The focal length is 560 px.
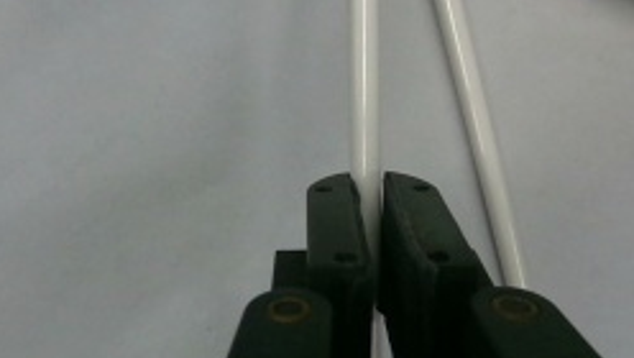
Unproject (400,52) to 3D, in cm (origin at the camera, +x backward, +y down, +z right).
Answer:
(-15.2, -3.5, 2.3)

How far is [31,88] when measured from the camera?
144 millimetres

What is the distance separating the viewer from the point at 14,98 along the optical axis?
14.4 centimetres

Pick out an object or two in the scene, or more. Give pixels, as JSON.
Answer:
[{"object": "stick", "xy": [364, 39]}]

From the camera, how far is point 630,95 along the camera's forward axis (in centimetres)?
15.5

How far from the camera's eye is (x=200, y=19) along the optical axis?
148 mm

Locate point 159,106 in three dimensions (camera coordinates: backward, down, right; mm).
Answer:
(-146, -19, -41)

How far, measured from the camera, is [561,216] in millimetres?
152

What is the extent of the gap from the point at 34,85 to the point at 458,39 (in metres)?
0.113

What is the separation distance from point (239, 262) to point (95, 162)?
45 mm

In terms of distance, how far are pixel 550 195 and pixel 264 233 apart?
0.079 metres

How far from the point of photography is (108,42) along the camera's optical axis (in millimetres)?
146

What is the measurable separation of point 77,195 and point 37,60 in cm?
3.7

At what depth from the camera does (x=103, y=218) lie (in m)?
0.144

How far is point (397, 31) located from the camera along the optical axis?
0.498 ft
